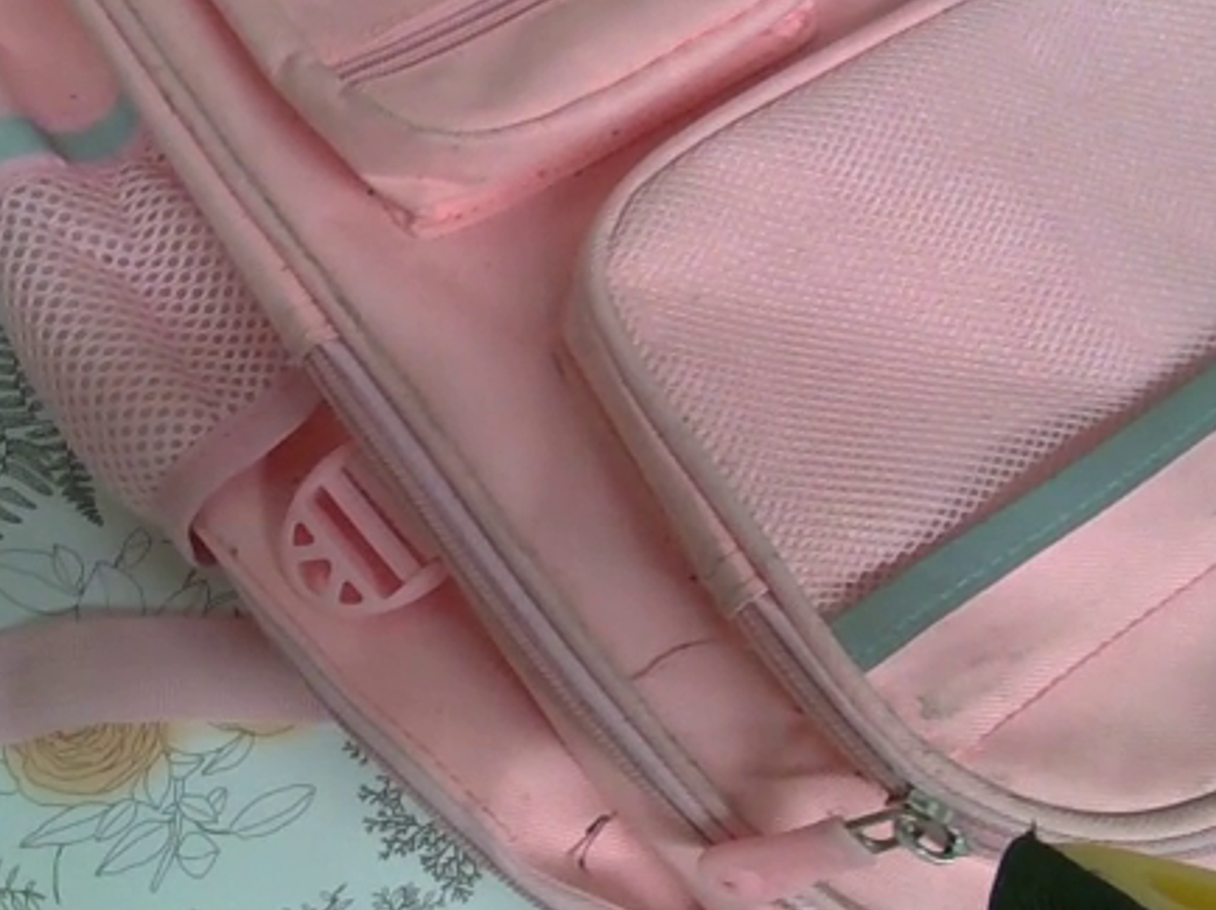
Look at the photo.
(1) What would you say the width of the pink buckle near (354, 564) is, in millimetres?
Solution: 29mm
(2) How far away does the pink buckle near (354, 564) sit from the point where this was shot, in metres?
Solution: 0.206m
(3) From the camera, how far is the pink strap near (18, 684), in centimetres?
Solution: 24.8cm
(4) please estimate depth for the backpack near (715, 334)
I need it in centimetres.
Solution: 18.3cm
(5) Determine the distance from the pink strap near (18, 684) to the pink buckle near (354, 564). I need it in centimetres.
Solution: 9.6cm
